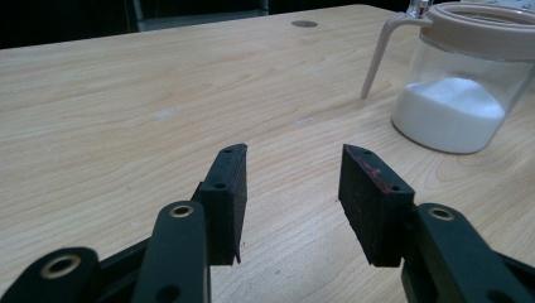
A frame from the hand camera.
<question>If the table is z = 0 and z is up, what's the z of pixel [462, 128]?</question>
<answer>0.024 m</answer>
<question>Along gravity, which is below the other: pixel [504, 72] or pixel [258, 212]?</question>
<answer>pixel [258, 212]</answer>
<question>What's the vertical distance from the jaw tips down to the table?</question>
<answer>0.057 m</answer>
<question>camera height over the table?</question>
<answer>0.134 m</answer>
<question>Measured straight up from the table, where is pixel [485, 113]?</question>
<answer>0.037 m</answer>
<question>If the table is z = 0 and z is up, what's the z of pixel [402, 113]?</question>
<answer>0.017 m</answer>
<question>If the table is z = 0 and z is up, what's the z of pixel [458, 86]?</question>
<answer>0.054 m</answer>
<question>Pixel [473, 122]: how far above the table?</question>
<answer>0.030 m</answer>
